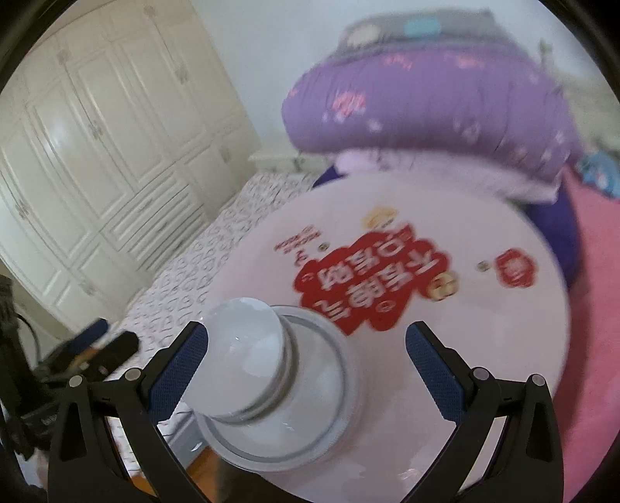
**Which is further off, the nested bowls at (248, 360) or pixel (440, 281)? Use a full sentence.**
Of the nested bowls at (248, 360) and pixel (440, 281), the camera is farther from pixel (440, 281).

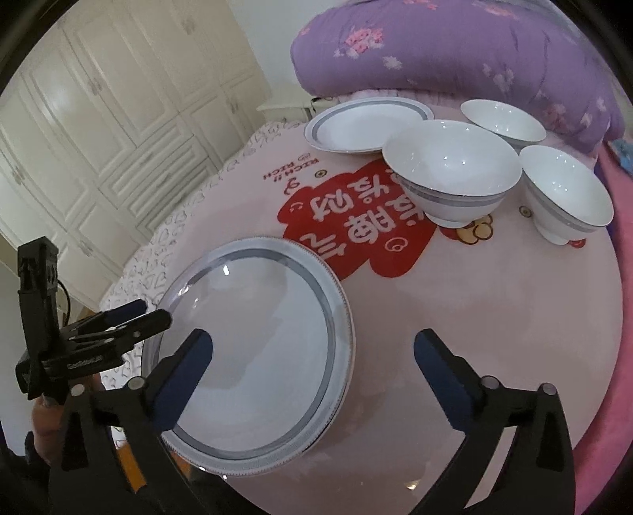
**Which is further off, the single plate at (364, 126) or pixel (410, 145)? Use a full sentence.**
Of the single plate at (364, 126) and pixel (410, 145), the camera is farther from the single plate at (364, 126).

